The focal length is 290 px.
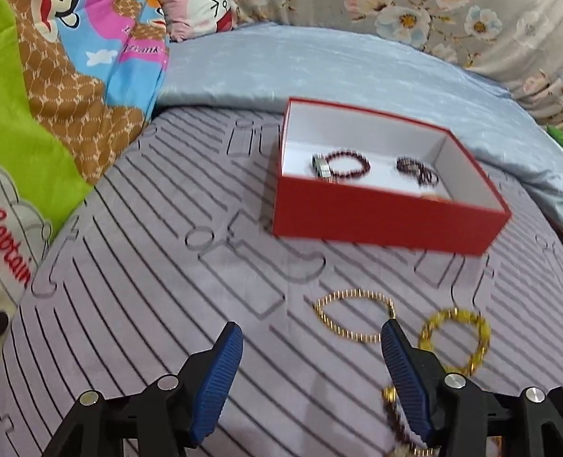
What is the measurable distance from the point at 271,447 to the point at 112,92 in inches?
20.05

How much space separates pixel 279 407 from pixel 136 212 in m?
0.217

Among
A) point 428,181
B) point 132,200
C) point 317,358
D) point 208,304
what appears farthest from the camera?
point 428,181

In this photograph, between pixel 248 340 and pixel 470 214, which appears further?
pixel 470 214

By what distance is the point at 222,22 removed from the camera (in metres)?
0.827

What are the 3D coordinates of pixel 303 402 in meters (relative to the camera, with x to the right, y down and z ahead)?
(0.012, 0.110, 0.159)

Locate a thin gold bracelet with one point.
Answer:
[352,318]

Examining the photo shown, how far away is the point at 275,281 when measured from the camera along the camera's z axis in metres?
0.222

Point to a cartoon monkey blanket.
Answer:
[28,108]

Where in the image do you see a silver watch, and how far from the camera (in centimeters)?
(322,166), 31.6 centimeters

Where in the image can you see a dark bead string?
(417, 170)

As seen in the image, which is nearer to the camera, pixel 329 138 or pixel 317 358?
pixel 317 358

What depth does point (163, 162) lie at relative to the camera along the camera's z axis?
0.323 metres

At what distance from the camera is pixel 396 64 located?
773mm

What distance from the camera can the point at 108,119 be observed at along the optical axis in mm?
377

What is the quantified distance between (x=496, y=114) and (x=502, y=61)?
1.560 ft

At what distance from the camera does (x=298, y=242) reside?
0.827ft

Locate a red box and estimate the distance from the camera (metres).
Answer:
(385, 226), 0.237 metres

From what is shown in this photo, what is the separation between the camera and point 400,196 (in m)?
0.211

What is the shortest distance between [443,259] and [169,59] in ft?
2.177

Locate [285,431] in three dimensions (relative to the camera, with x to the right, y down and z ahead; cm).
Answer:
(0.0, 12.3, 14.5)

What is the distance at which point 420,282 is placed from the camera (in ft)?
0.758

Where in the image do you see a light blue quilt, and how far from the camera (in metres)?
(357, 66), 0.633 metres
